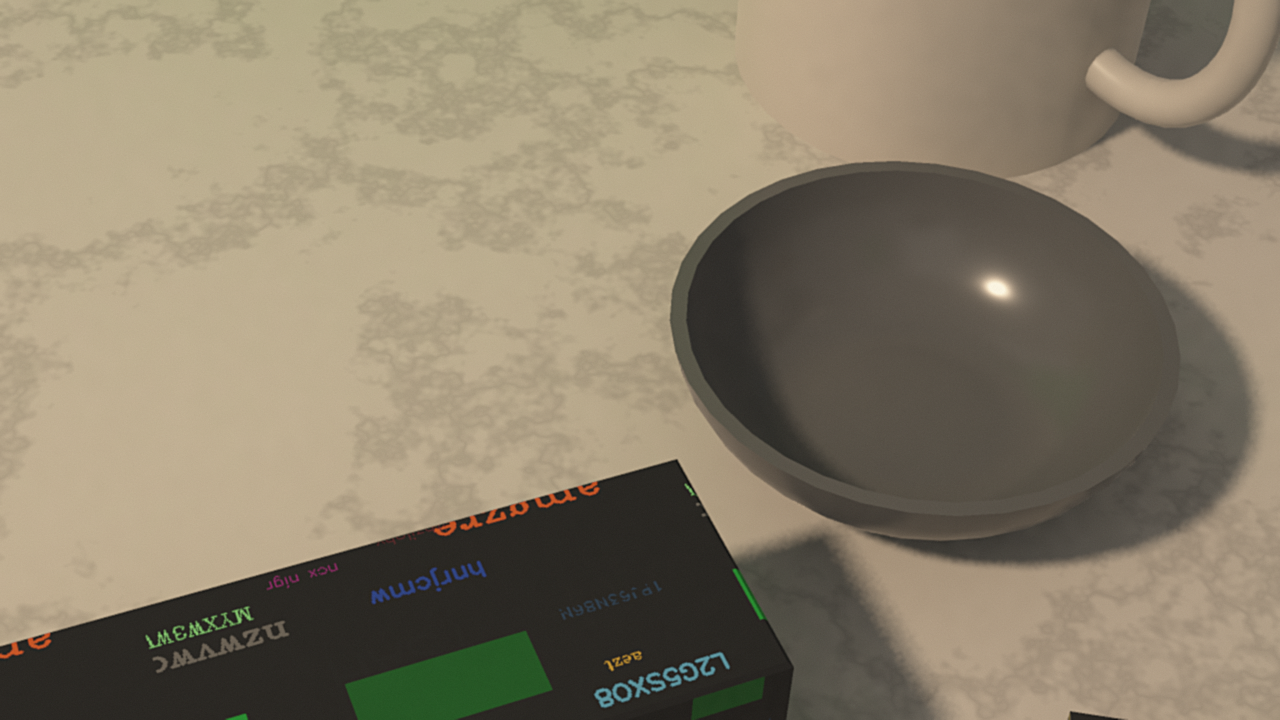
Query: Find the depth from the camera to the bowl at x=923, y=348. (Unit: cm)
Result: 41.1 centimeters
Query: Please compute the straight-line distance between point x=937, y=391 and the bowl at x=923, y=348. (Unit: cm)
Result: 1.2 centimeters
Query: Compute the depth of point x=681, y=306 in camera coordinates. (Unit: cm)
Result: 38.3 centimeters
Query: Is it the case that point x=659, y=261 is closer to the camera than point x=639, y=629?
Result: No
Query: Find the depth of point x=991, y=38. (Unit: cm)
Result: 42.8 centimeters
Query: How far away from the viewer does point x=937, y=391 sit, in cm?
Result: 40.3 centimeters
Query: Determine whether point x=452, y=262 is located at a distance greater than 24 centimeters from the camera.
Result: Yes
